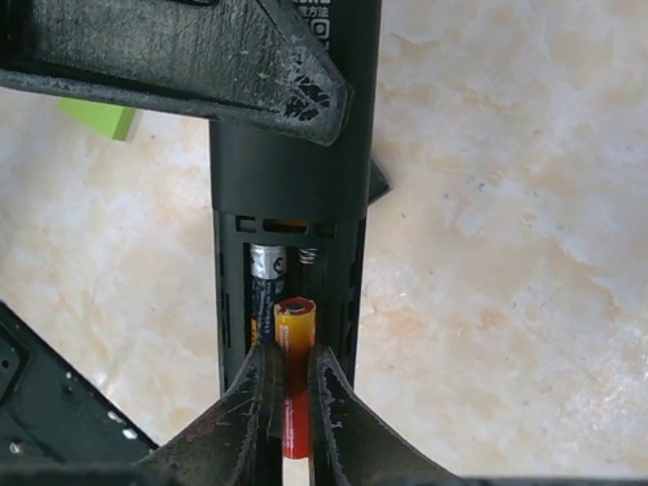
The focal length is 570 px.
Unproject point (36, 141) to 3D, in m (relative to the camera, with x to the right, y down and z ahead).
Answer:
(-0.204, -0.072, 0.402)

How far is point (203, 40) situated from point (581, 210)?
0.24m

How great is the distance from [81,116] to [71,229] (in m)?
0.08

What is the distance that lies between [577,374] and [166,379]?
0.840ft

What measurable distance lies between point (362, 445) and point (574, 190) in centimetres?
26.0

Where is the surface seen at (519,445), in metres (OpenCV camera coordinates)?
(0.110, 0.114, 0.315)

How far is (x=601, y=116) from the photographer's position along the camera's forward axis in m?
0.30

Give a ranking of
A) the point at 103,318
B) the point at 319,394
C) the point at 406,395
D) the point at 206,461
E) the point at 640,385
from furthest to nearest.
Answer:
the point at 103,318 → the point at 406,395 → the point at 640,385 → the point at 319,394 → the point at 206,461

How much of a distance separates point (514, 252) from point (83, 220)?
284mm

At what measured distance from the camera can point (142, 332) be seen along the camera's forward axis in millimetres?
384

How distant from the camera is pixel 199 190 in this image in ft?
1.20

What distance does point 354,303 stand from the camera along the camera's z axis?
151 mm

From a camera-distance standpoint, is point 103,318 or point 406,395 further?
point 103,318

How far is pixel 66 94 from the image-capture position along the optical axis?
0.379 feet

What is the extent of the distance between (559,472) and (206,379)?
0.22m

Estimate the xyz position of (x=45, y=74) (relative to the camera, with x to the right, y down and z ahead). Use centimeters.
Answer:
(-5.7, -3.4, 11.6)

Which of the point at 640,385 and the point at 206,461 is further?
the point at 640,385

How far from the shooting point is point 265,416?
3.65 inches

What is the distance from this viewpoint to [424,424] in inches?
13.00

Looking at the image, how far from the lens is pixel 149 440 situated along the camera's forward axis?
0.39 metres

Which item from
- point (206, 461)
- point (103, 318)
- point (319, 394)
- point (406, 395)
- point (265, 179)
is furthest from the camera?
point (103, 318)

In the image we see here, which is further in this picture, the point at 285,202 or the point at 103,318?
the point at 103,318

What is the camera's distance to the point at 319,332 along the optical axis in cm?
15.2
